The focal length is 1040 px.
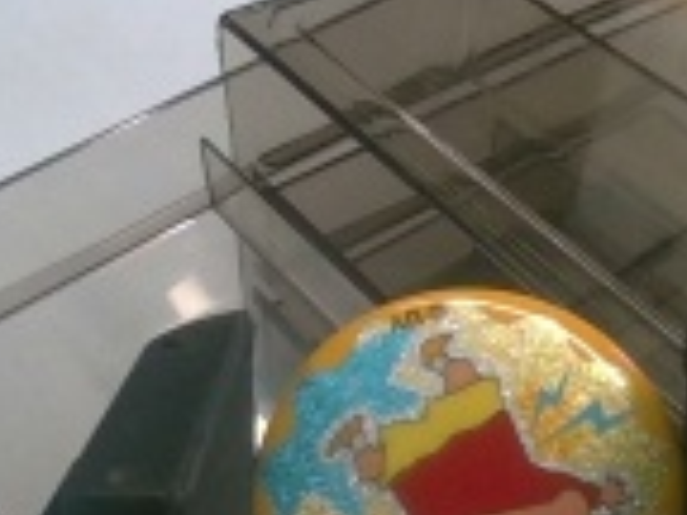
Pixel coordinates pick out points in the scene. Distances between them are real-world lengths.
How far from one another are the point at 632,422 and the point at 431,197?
0.070m

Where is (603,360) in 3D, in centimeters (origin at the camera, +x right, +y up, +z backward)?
(2.3, -0.9, -8.9)

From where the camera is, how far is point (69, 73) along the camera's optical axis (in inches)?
13.92

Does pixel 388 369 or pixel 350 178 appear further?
pixel 350 178

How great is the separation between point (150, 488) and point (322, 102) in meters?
0.106

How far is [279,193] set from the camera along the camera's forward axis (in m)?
0.182

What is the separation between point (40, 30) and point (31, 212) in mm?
216

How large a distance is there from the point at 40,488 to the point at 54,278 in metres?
0.075

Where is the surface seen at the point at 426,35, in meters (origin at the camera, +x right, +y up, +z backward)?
(0.016, 0.041, -0.199)

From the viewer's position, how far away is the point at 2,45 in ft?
1.195

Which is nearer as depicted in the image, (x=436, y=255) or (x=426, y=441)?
(x=426, y=441)

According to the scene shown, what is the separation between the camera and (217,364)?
0.300 ft

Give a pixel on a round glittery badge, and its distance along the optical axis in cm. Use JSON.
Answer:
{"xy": [469, 503], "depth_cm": 8.4}

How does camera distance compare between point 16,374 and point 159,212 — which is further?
point 16,374

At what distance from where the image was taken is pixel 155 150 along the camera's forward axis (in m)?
0.184

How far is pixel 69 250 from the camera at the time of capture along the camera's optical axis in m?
0.184

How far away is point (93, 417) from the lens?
0.830ft

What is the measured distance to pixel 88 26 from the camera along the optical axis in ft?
1.223
